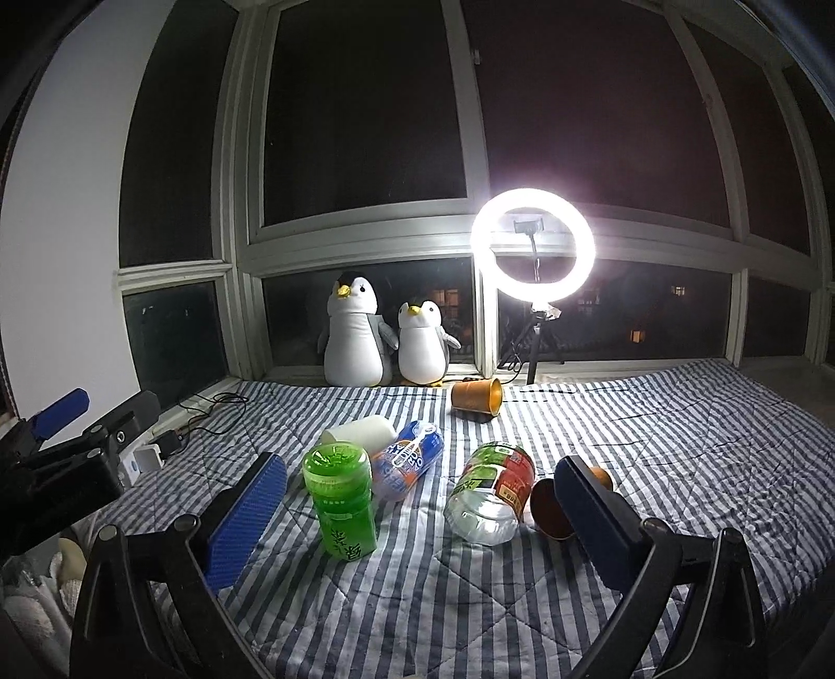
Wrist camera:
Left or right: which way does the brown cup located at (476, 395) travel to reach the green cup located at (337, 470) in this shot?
Left.
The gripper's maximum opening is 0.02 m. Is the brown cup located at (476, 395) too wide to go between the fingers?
Yes.
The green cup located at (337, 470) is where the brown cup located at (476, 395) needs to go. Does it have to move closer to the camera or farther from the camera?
Closer.
